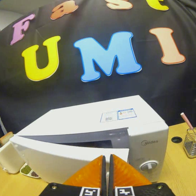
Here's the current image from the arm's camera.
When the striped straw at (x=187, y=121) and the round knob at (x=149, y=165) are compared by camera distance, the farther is the striped straw.
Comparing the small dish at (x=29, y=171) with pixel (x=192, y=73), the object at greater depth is pixel (x=192, y=73).
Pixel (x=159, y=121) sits 196 millimetres from the camera.
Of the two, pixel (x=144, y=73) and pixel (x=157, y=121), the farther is pixel (x=144, y=73).
